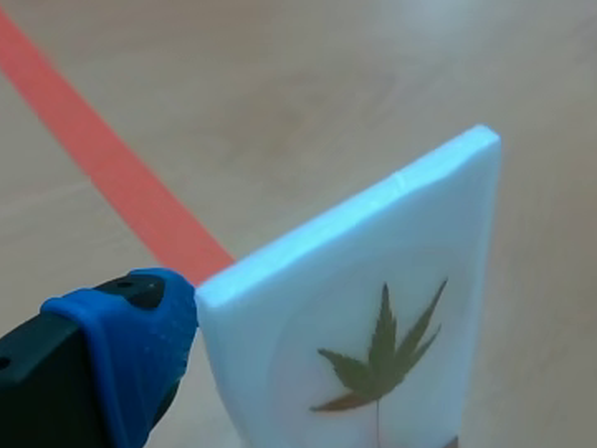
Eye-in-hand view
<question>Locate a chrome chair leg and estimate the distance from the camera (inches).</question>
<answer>I can't answer that: there isn't a chrome chair leg in the photo.</answer>
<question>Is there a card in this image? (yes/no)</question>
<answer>yes</answer>
